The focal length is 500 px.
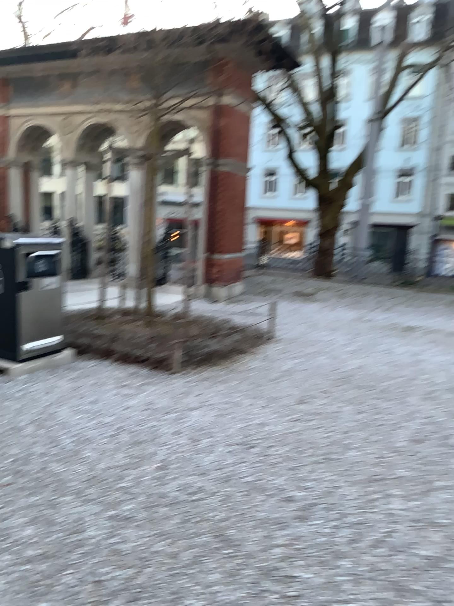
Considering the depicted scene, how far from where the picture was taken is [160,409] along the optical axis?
14.0ft

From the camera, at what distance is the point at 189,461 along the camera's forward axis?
3.32 metres

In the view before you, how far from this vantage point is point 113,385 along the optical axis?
15.8 feet

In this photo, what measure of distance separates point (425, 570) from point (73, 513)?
1778 mm

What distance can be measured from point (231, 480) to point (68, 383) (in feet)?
7.55

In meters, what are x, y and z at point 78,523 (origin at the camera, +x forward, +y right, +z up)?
(2.58, -0.76, -1.17)

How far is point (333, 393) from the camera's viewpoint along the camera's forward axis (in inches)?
192

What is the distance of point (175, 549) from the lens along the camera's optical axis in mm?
2420

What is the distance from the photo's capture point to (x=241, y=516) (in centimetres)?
271

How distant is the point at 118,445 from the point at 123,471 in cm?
38

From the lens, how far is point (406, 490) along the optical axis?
310 cm

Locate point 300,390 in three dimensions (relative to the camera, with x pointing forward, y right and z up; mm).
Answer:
(4922, 729, -925)

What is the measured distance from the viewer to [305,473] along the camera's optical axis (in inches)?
127

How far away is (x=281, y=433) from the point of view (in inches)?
153

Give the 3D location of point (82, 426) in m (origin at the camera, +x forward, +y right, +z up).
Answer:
(3.80, -1.09, -0.98)

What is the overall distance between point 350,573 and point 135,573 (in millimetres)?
980
